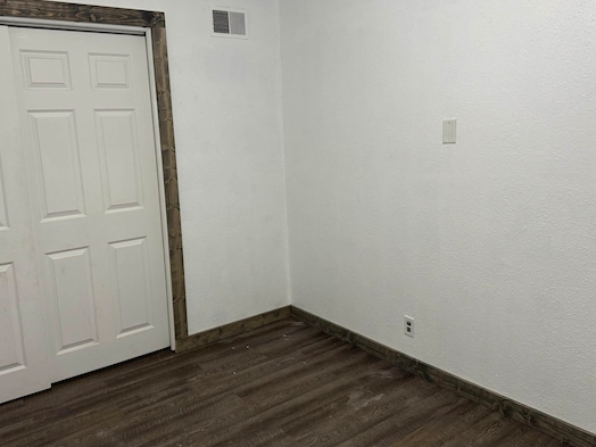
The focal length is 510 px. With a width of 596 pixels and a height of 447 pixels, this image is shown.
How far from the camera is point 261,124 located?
11.7 feet

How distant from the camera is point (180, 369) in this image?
314cm

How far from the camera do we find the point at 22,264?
274 centimetres

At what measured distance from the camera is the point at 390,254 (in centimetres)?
303

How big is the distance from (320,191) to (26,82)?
6.16 ft

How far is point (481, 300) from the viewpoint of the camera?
8.50 feet

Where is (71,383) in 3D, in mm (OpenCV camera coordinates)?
(-1349, 952, 2993)

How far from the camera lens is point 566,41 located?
2.11m

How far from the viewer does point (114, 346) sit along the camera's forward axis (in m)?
3.17

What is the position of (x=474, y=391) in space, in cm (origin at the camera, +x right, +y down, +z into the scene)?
(92, 88, 268)

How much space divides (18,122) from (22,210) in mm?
475

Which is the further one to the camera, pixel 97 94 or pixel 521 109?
pixel 97 94

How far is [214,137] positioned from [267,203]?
2.11 ft

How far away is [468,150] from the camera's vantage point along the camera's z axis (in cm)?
253

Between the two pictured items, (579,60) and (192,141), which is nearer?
(579,60)

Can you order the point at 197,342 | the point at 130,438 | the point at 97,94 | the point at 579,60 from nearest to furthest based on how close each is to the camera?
the point at 579,60, the point at 130,438, the point at 97,94, the point at 197,342

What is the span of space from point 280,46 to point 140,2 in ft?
3.38

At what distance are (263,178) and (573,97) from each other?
2077 millimetres

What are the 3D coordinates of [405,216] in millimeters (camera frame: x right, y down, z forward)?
(610, -40, 2894)

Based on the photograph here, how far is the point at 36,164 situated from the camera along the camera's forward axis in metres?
2.77

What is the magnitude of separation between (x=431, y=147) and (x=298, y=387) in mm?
1518

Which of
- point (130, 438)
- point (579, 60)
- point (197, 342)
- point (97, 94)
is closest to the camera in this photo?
point (579, 60)

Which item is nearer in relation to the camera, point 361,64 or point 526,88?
point 526,88
